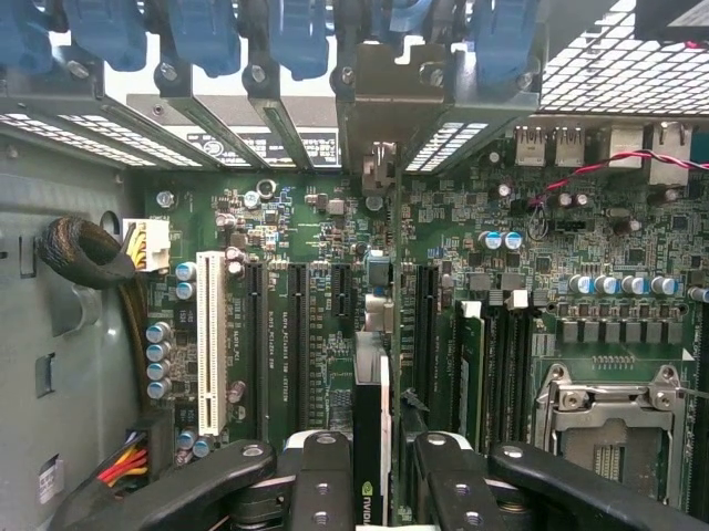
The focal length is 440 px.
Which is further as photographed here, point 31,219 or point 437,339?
point 437,339

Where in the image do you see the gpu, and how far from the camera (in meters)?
(367, 404), 0.122 meters

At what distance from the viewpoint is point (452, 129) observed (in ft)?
0.398

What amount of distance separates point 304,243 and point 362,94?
0.117 meters

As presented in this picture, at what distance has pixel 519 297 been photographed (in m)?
0.195

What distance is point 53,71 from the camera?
0.097 metres

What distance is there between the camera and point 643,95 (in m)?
0.150

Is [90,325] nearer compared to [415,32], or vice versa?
[415,32]

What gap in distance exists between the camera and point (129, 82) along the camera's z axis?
0.100m

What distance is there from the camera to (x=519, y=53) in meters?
0.088

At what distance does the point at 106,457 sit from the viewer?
0.190 metres

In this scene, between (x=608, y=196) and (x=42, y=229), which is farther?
(x=608, y=196)

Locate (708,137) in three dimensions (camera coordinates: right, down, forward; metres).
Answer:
(0.166, -0.062, 0.201)

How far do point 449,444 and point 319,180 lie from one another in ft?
0.457

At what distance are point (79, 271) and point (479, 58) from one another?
141 millimetres

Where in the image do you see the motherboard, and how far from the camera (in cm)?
(299, 243), 21.1 cm

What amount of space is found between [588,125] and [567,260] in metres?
0.063

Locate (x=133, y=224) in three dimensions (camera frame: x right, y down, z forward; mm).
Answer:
(-95, -20, 187)

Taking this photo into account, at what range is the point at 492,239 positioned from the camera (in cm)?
20.5
